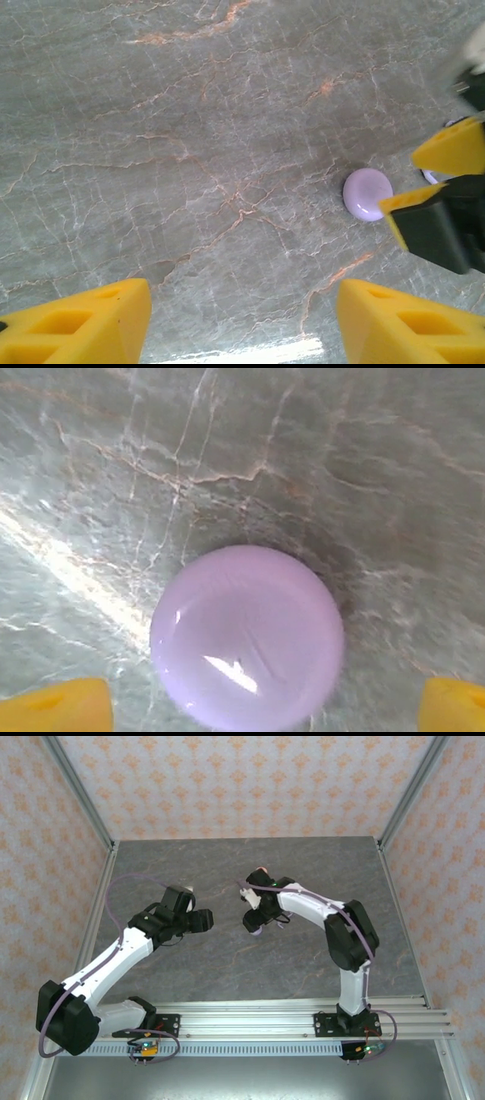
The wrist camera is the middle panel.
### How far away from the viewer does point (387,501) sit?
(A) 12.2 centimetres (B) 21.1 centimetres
A

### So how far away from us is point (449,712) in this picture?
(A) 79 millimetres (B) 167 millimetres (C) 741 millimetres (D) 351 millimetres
A

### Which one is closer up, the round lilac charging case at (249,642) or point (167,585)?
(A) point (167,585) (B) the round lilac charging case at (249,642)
B

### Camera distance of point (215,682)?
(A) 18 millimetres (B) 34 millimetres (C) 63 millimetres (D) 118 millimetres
D

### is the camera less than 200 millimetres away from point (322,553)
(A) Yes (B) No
A

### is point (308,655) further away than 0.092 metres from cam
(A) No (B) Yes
B

